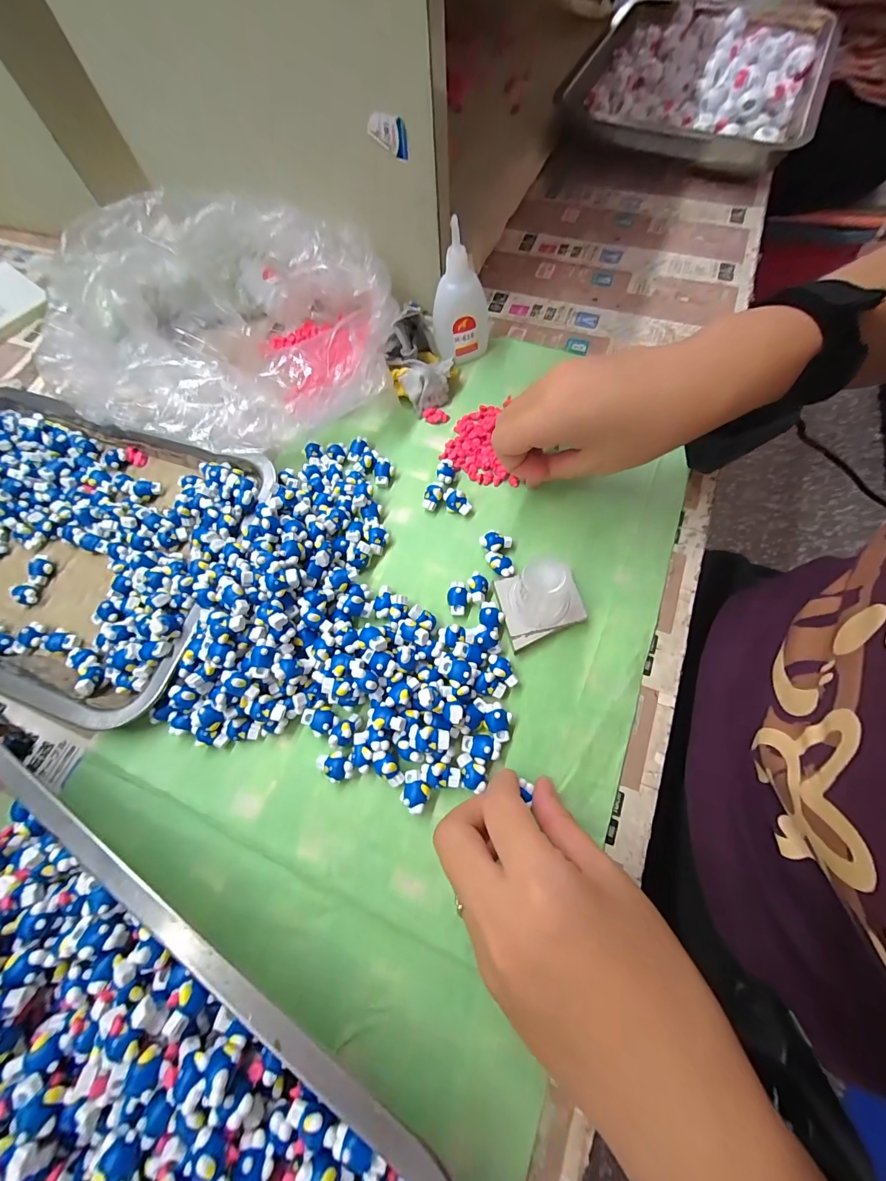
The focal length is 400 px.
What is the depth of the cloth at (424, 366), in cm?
32.9
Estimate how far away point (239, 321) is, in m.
0.276
